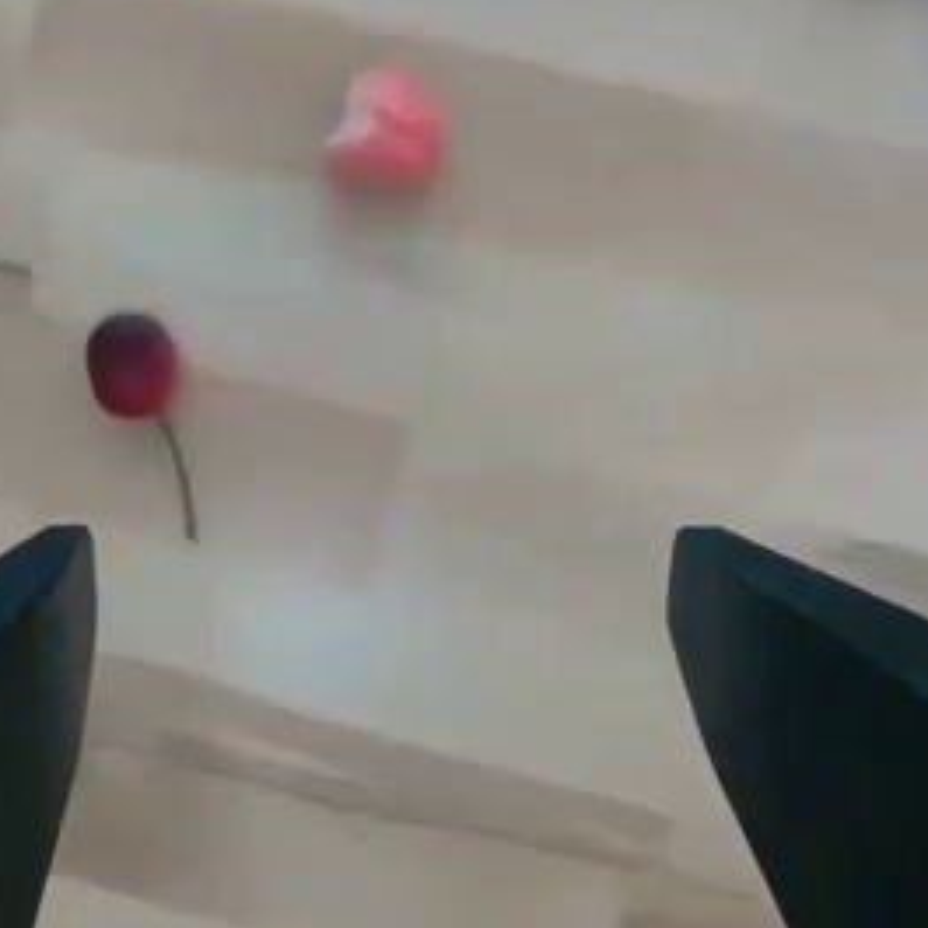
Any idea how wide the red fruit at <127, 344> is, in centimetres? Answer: ~2.1cm
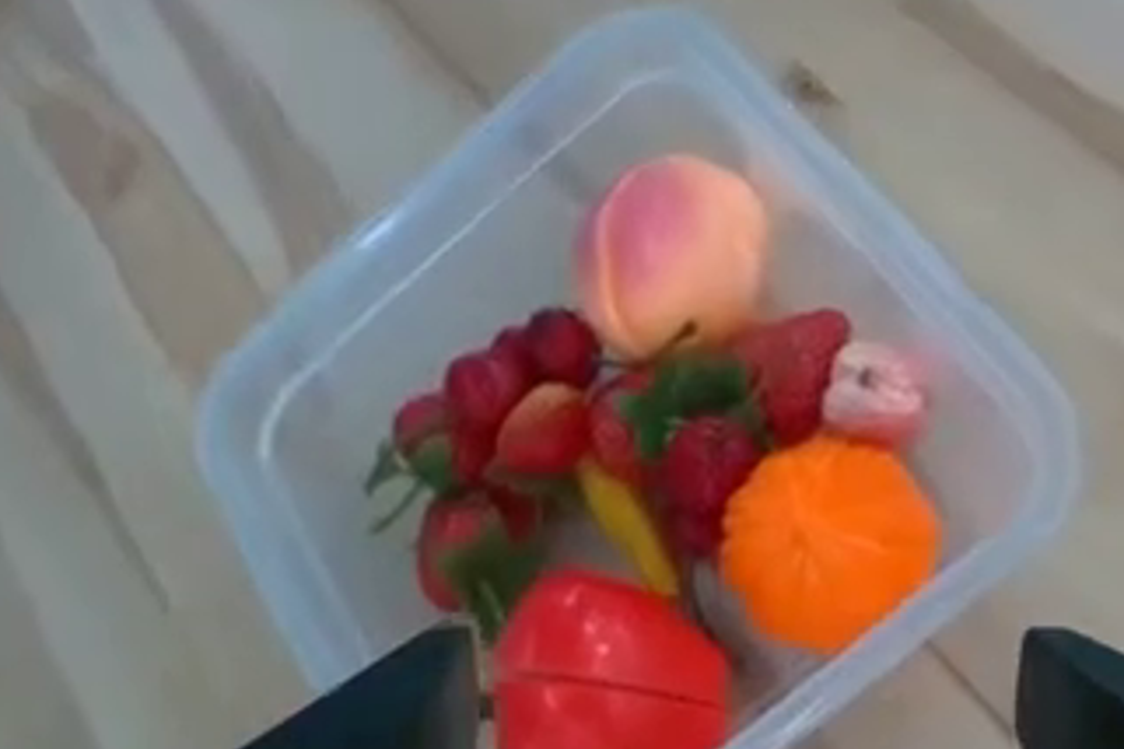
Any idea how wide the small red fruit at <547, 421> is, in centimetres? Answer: ~2.3cm
